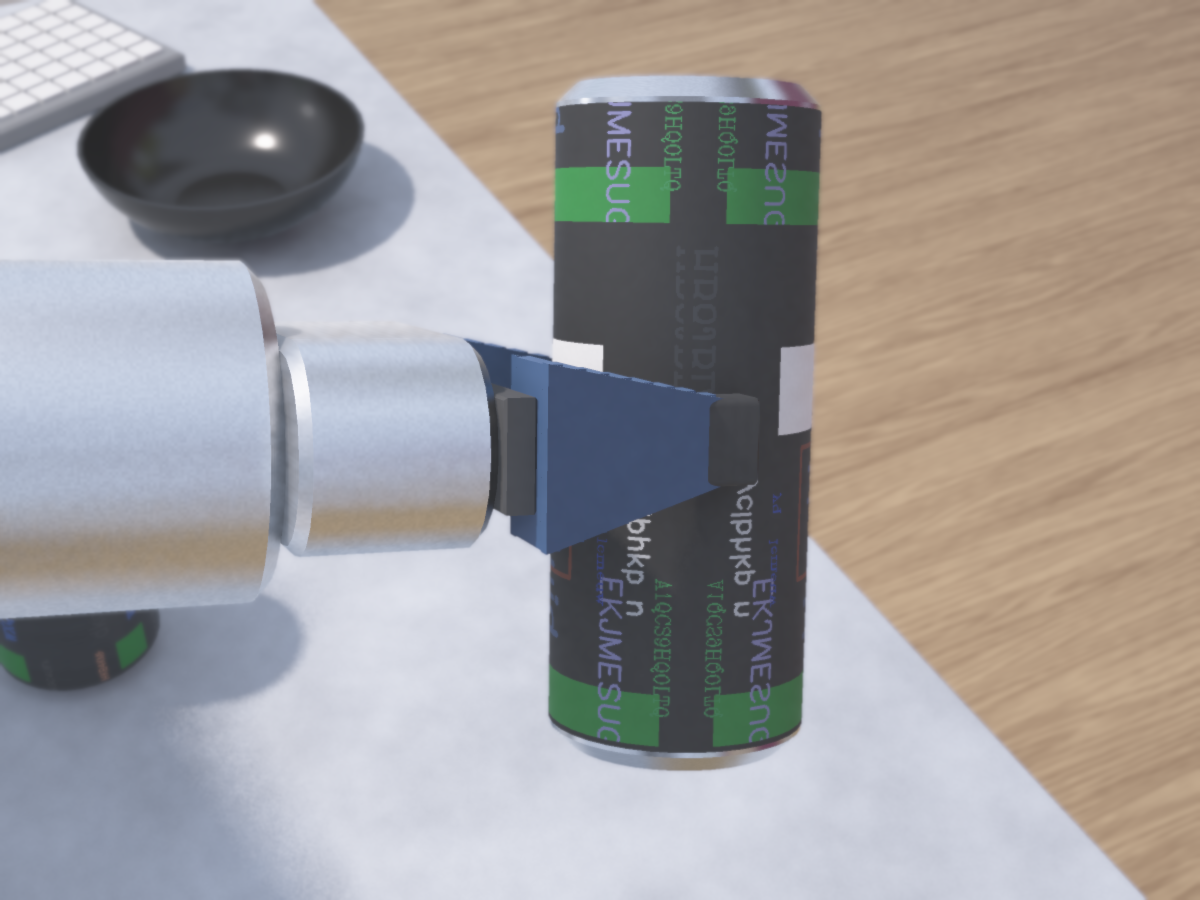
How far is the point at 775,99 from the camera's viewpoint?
0.32 meters

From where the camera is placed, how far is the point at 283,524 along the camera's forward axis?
292mm

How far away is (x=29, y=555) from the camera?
0.28 meters

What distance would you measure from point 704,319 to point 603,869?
35.9cm

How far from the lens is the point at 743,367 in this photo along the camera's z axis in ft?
1.05

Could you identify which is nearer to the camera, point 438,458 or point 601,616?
point 438,458

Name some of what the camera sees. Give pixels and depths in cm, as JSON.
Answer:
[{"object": "bowl", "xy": [222, 152], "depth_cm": 100.3}]

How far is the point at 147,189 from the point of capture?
0.97 m

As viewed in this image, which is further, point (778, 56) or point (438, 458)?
point (778, 56)

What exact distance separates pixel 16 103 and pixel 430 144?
0.25 meters

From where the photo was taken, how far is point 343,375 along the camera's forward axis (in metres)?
0.28

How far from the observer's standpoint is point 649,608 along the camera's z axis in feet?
1.06

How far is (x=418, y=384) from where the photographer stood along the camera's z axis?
0.28 m

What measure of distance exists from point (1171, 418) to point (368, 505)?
2002 mm

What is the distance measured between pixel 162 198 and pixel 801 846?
55.2 cm

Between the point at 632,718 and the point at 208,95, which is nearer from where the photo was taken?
the point at 632,718

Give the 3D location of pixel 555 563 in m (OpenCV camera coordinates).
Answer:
(-0.009, 0.023, 0.340)

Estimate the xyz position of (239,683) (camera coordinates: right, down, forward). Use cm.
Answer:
(-14.8, 9.6, 69.3)
